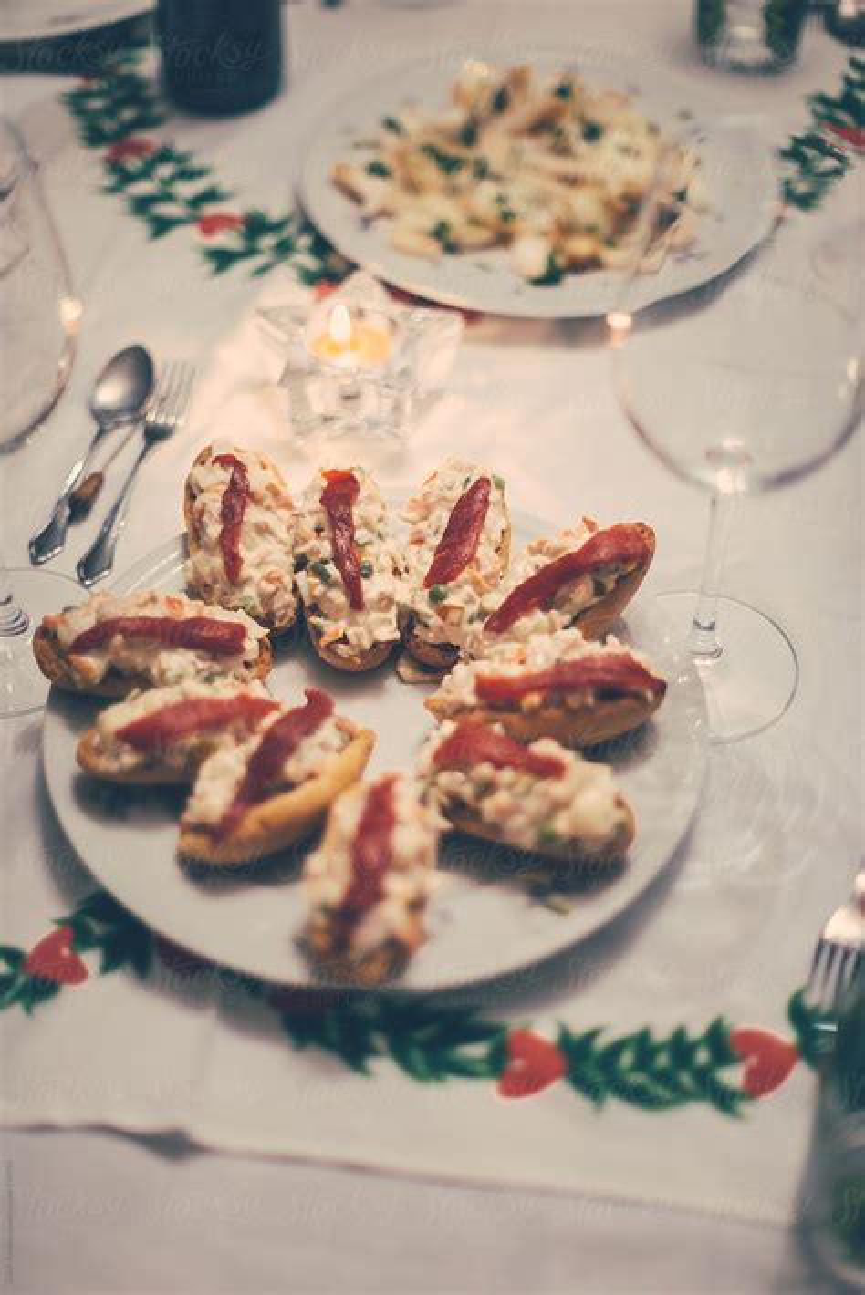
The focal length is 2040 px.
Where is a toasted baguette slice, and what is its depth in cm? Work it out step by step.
Position in the image: (114, 677)
Edge pixels: (39, 666), (269, 673)
Size in pixels = sqrt((269 - 39)^2 + (673 - 666)^2) = 230 px
Real size ≈ 9.8 cm
Distance = focal length * real size / size in pixels = 2040 * 9.8 / 230 = 86.9 cm
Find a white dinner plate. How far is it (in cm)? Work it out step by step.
Position in the image: (475, 874)
Edge pixels: (75, 841), (694, 808)
Size in pixels = sqrt((694 - 75)^2 + (841 - 808)^2) = 620 px
Real size ≈ 25.1 cm
Distance = focal length * real size / size in pixels = 2040 * 25.1 / 620 = 82.6 cm
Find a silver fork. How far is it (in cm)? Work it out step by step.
Position in the image: (154, 435)
Edge pixels: (84, 586), (187, 365)
Size in pixels = sqrt((187 - 84)^2 + (586 - 365)^2) = 244 px
Real size ≈ 12.3 cm
Distance = focal length * real size / size in pixels = 2040 * 12.3 / 244 = 102.8 cm
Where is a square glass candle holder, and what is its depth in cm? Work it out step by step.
Position in the image: (362, 360)
Edge pixels: (283, 371), (457, 347)
Size in pixels = sqrt((457 - 283)^2 + (371 - 347)^2) = 176 px
Real size ≈ 8.9 cm
Distance = focal length * real size / size in pixels = 2040 * 8.9 / 176 = 103.2 cm
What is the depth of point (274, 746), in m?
0.825
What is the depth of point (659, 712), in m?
0.871
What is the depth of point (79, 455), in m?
1.023
